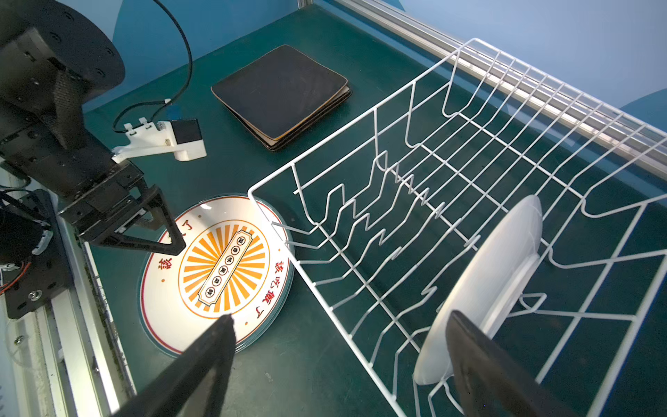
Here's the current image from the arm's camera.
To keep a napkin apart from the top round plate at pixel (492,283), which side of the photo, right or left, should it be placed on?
left
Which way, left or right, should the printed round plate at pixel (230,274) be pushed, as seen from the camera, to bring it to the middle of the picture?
right
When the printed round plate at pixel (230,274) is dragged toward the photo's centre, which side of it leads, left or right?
right
